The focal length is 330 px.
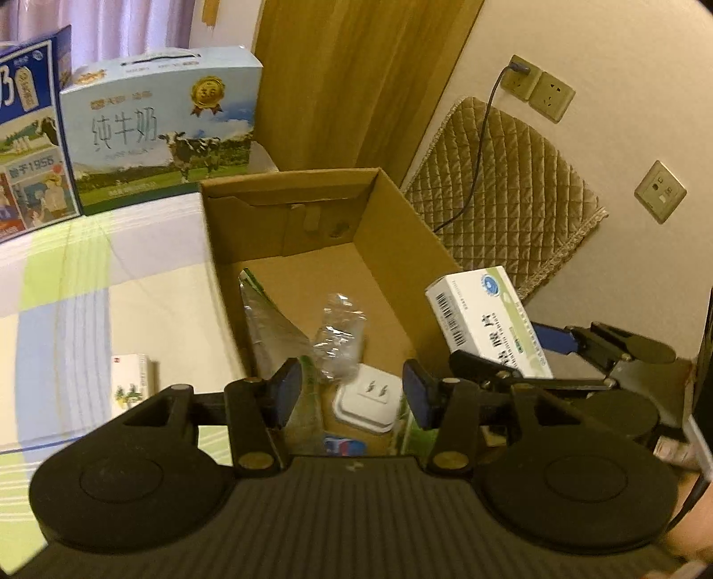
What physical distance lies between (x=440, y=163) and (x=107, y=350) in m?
0.743

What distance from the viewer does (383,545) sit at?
0.039 metres

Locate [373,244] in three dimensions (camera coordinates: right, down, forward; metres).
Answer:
(0.025, -0.052, 0.430)

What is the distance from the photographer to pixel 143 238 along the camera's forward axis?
37.9 cm

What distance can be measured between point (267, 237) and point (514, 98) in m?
0.614

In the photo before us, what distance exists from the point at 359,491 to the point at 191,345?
0.318 m

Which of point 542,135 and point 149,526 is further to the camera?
point 542,135

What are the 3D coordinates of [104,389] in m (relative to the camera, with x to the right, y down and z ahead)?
(-0.252, 0.106, 0.254)

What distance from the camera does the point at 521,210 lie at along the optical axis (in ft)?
1.978

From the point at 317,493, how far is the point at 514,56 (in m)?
0.813

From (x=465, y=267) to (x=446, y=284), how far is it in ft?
1.852

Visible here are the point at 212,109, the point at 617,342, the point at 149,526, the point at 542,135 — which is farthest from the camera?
the point at 542,135

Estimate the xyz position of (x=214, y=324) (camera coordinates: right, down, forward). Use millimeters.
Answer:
(-153, 44, 341)

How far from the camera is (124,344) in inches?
11.44

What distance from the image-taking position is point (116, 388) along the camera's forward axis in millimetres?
238

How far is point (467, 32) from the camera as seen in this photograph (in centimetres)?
59.1

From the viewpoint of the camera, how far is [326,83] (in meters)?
0.566

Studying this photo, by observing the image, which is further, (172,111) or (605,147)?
(605,147)

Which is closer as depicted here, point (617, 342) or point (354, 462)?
point (354, 462)

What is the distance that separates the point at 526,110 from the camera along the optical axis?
577mm

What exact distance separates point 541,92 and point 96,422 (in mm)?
889

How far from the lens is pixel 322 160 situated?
2.404 ft

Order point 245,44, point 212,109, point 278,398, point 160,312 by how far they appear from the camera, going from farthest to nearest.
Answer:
1. point 245,44
2. point 212,109
3. point 160,312
4. point 278,398
